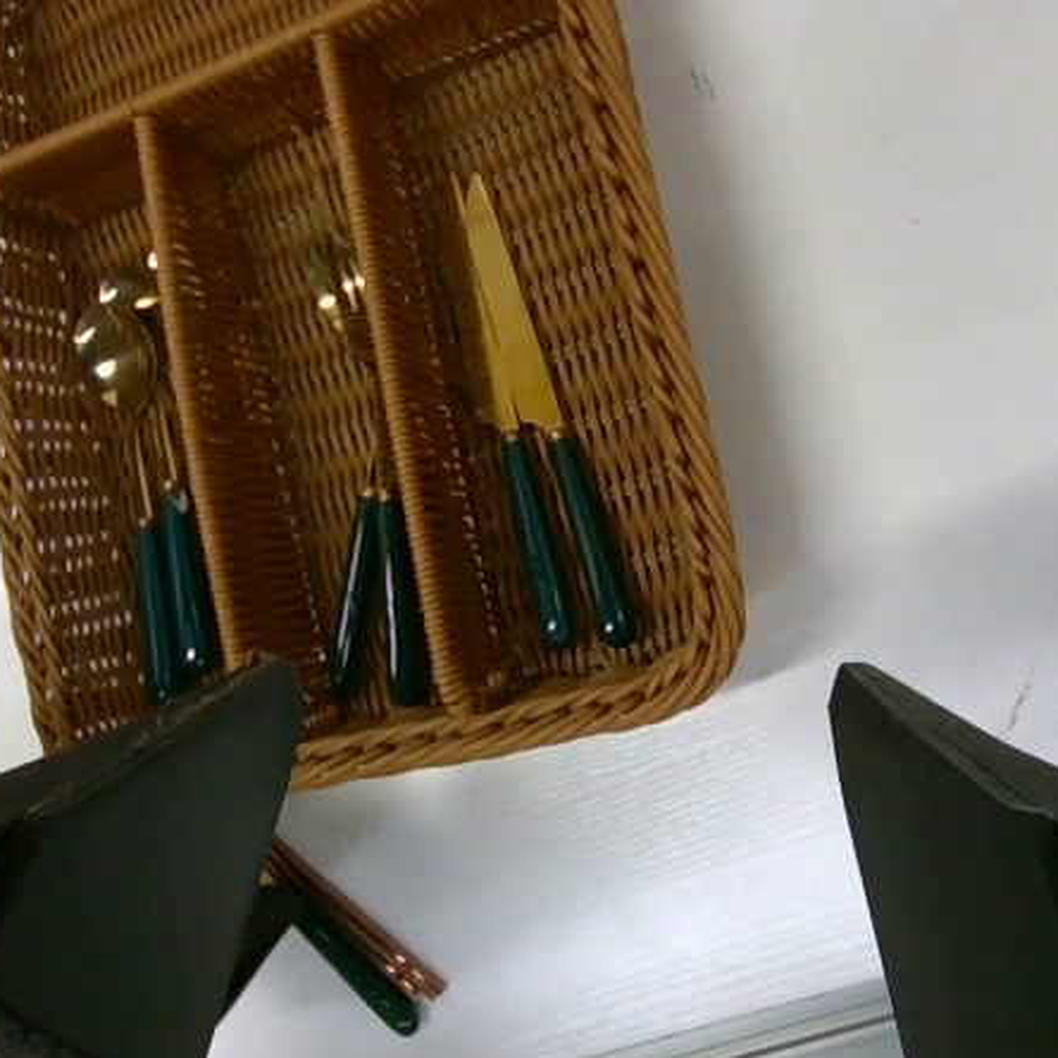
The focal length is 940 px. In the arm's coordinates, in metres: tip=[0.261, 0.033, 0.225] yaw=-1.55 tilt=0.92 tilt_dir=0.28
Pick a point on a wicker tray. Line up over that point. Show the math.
Wicker tray: at (103, 132)
Where the gripper would land: (741, 626)
Gap right in the picture ≈ -0.252 m
Gap up in the picture ≈ 0.191 m
Picture right, in the arm's axes = (cos(yaw), sin(yaw)) = (cos(-1.55), sin(-1.55)) = (0.021, -1.000)
Picture up, in the arm's axes = (-sin(yaw), cos(yaw)) = (1.000, 0.021)
Move = gap right × picture right + gap up × picture up = -0.252 × (0.021, -1.000) + 0.191 × (1.000, 0.021) = (0.186, 0.256) m
Target = tip + move = (0.261, 0.033) + (0.186, 0.256) = (0.447, 0.289) m
Distance to move = √(0.186² + 0.256²) = 0.316 m
Lined up to begin with (within 0.02 m)? 0.316 ≥ 0.02, so no
